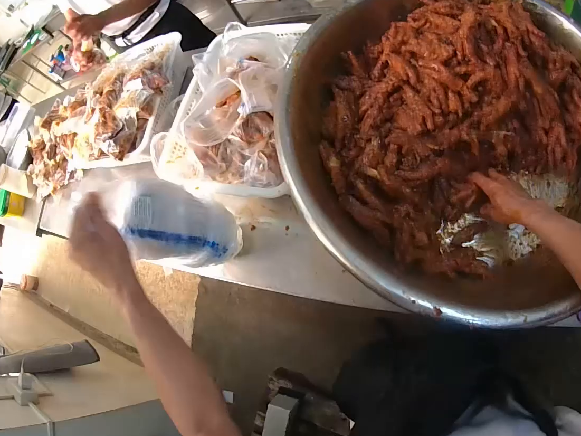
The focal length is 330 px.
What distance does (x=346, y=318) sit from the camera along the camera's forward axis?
1370 mm

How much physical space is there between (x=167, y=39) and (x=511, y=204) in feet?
3.20

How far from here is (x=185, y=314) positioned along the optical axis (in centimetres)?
165.5

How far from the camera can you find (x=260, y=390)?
1.36 meters

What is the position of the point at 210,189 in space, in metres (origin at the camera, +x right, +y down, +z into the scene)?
(-0.156, -0.055, 0.620)

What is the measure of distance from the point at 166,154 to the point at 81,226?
0.39 metres

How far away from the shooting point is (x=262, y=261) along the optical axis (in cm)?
69.3

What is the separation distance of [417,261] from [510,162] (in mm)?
305

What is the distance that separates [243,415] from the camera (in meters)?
1.33

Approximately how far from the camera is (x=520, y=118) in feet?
1.54

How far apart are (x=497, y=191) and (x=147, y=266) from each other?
1.93 m

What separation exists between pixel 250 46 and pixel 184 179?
0.33 m

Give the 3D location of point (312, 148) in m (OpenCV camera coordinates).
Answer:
(0.037, -0.119, 0.551)

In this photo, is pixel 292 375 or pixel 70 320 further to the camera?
pixel 70 320

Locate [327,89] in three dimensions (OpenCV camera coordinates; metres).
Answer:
(0.072, -0.254, 0.605)

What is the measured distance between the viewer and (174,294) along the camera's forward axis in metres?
1.72

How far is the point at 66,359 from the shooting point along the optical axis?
3.149 feet

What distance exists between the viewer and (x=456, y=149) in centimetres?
51.5

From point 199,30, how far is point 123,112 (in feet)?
2.16
